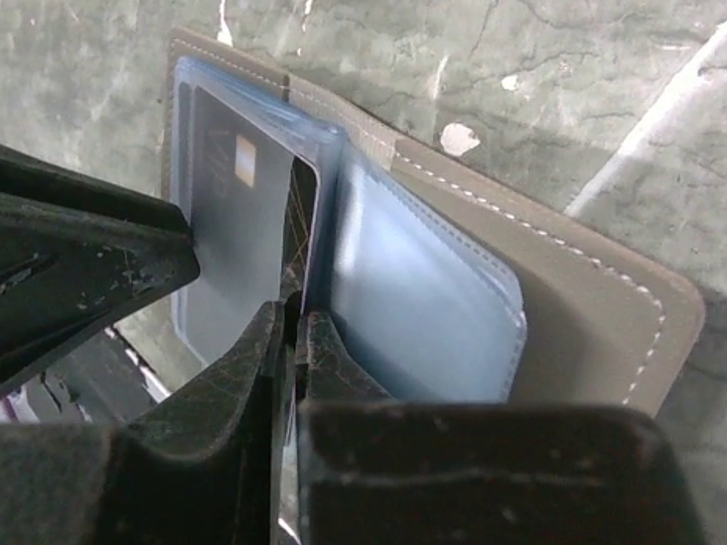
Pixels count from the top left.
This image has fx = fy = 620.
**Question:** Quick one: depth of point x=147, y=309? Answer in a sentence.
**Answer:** Point x=147, y=309 lies at roughly 9.5 inches from the camera.

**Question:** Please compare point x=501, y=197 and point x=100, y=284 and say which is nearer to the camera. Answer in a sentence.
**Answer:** The nearer to the camera, of point x=501, y=197 and point x=100, y=284, is point x=501, y=197.

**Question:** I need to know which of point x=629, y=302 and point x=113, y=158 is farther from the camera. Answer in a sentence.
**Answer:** Checking point x=629, y=302 against point x=113, y=158, the farther from the camera turns out to be point x=113, y=158.

